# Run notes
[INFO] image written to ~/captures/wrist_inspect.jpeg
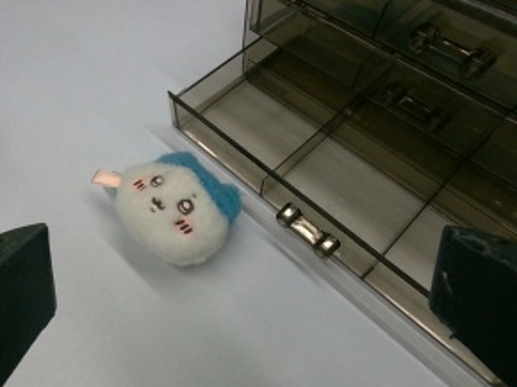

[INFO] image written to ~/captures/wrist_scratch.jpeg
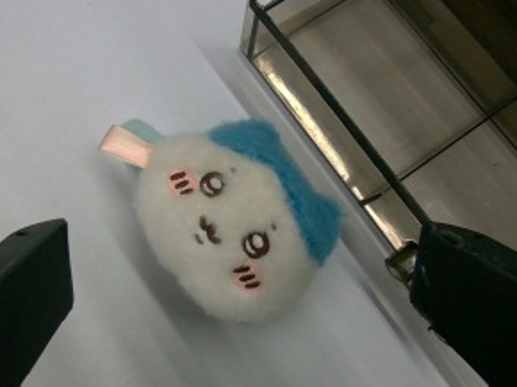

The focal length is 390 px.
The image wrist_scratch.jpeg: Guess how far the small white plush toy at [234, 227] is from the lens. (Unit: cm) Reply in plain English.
The distance from the camera to the small white plush toy at [234, 227] comes out to 10.8 centimeters.
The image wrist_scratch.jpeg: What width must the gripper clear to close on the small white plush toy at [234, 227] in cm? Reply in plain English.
From the image, the width of the small white plush toy at [234, 227] is estimated at 6.3 centimeters.
